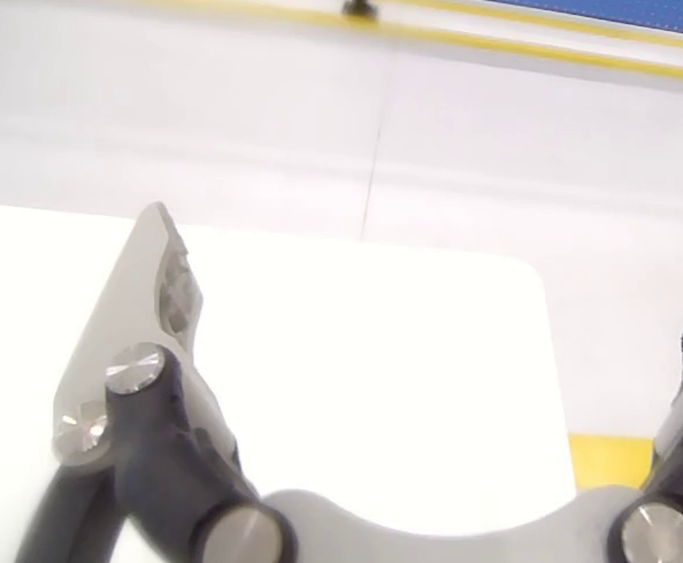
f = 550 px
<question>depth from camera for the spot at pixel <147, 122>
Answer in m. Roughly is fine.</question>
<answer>1.6 meters</answer>
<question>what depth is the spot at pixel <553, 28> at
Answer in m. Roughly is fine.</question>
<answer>1.9 meters</answer>
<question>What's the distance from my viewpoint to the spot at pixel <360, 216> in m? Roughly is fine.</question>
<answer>1.4 meters</answer>
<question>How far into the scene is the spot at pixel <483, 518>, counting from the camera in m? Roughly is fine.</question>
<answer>0.4 meters</answer>
